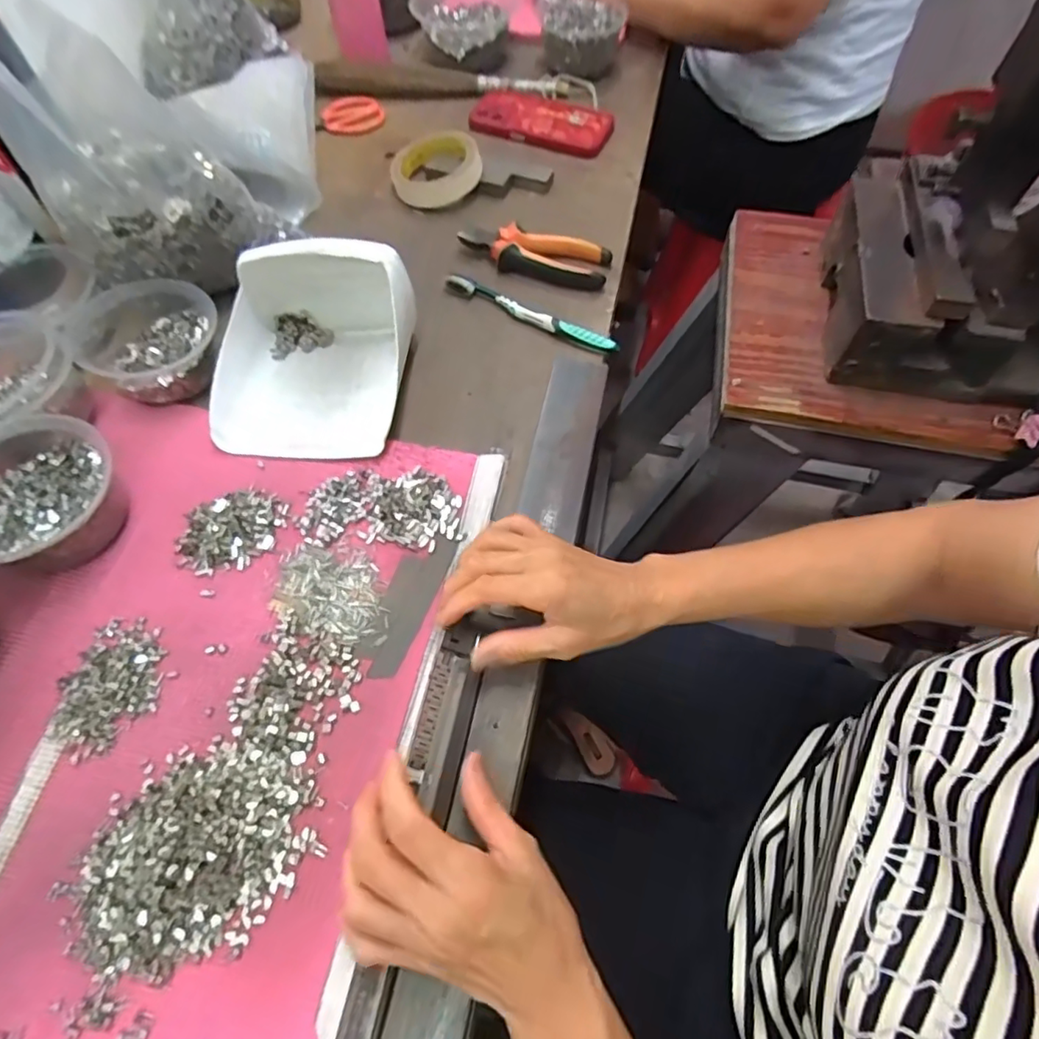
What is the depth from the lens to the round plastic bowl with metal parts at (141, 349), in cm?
50.3
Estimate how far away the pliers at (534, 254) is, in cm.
59.1
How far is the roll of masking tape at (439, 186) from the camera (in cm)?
65.5
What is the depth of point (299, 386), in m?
0.44
